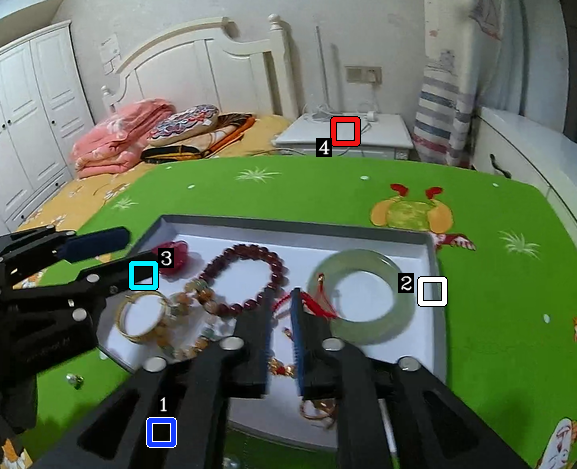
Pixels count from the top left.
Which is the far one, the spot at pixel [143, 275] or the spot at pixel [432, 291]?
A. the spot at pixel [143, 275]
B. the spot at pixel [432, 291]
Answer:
B
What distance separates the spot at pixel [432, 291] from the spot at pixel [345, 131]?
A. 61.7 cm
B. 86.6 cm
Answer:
B
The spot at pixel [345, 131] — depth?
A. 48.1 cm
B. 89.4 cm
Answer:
B
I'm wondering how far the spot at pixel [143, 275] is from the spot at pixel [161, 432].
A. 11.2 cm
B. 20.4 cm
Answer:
A
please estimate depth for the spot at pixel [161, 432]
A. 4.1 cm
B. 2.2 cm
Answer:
A
